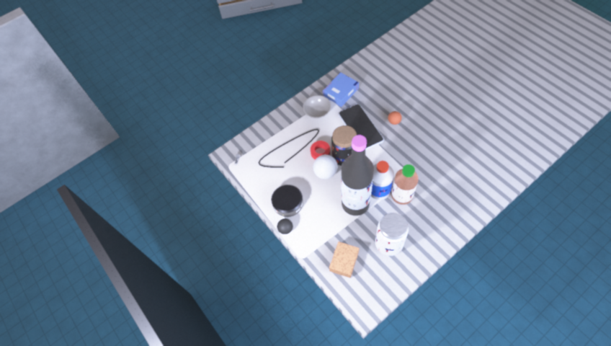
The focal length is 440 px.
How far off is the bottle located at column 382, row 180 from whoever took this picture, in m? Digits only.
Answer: 1.11
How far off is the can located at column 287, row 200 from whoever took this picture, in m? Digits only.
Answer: 1.17
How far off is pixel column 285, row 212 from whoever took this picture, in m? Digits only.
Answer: 1.16
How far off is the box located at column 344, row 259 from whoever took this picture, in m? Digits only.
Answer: 1.09
